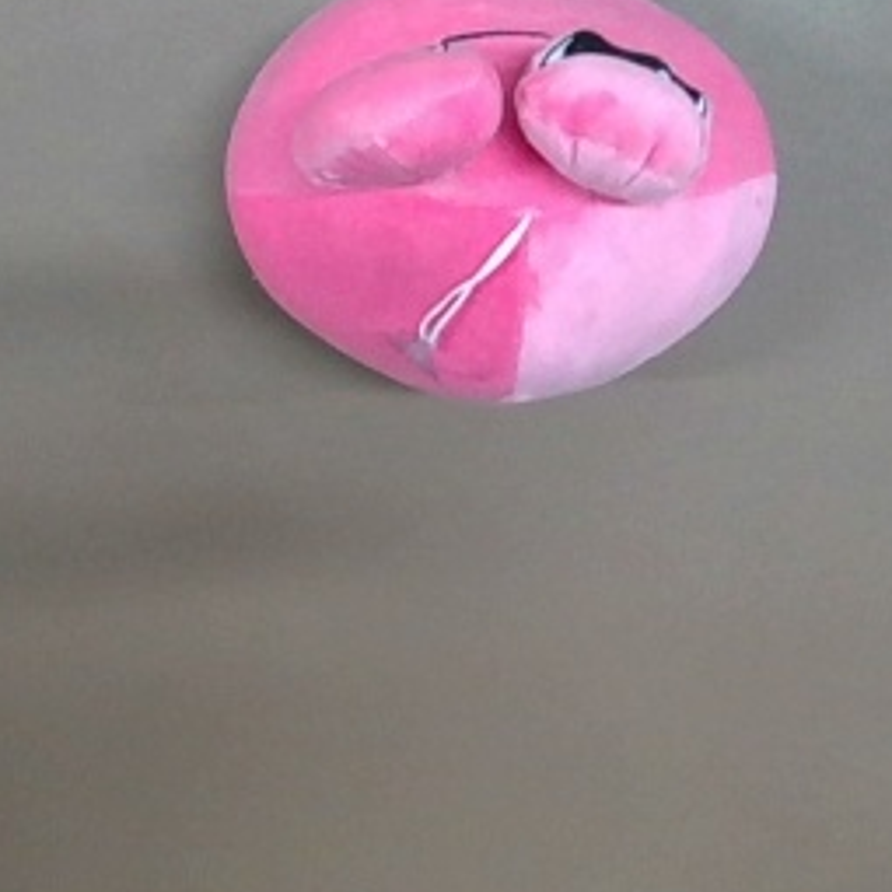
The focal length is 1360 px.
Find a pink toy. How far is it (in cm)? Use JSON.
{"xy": [501, 176], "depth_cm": 39.3}
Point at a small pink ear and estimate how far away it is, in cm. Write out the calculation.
Pixel: (400, 120)
Opposite edges: (296, 132), (501, 106)
Span in pixels = √((501 - 296)² + (132 - 106)²) = 207 px
Real span ≈ 5.6 cm
Depth = focal length · real span / span in pixels = 1360 · 5.6 / 207 = 36.8 cm
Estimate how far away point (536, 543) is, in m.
0.582
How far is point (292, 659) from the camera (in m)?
0.605
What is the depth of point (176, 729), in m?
0.619
